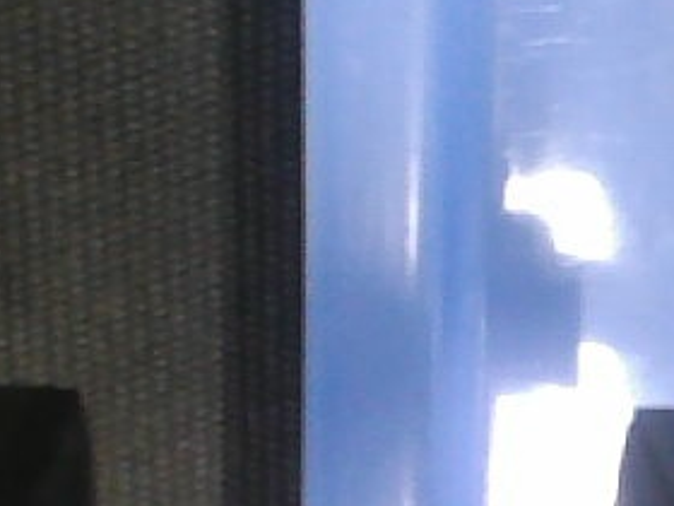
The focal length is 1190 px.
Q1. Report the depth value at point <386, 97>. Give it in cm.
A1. 14.3 centimeters

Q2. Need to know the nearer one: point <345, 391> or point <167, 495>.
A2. Point <345, 391>

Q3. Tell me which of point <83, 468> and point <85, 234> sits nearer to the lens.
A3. Point <83, 468>

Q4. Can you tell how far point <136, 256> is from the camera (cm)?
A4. 18.8 centimeters

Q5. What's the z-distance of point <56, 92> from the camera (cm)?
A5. 18.4 centimeters

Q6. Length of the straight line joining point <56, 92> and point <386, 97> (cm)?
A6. 6.4 centimeters

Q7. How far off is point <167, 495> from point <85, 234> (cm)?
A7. 4.4 centimeters

